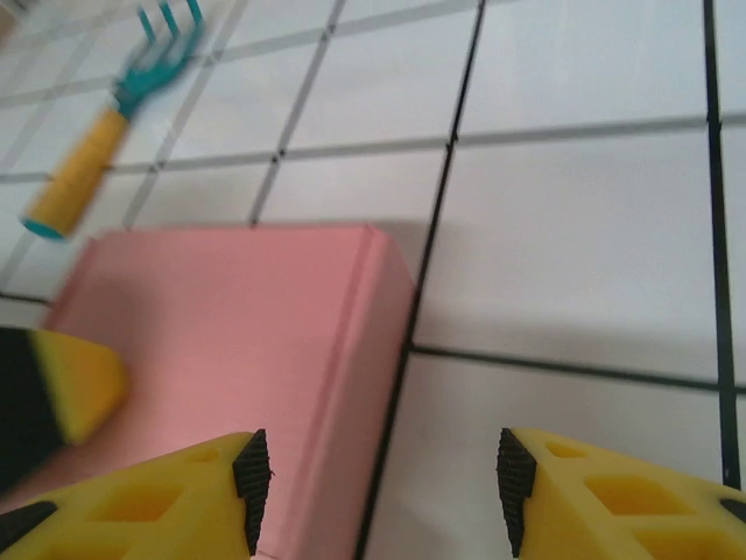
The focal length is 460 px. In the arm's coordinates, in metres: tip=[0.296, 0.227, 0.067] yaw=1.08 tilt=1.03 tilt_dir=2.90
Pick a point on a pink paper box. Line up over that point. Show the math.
Pink paper box: at (265, 327)
Spot straight below the gripper: (460, 487)
Gap right in the image ≈ -0.052 m
Gap up in the image ≈ 0.049 m
Image right, in the arm's axes = (cos(yaw), sin(yaw)) = (cos(1.08), sin(1.08)) = (0.471, 0.882)
Image up, in the arm's axes = (-sin(yaw), cos(yaw)) = (-0.882, 0.471)
Move = gap right × image right + gap up × image up = -0.052 × (0.471, 0.882) + 0.049 × (-0.882, 0.471) = (-0.068, -0.023) m
Target = tip + move = (0.296, 0.227) + (-0.068, -0.023) = (0.228, 0.204) m
Length of the move = √((-0.068)² + (-0.023)²) = 0.072 m
Already lined up (within 0.02 m)? 0.072 ≥ 0.02, so no
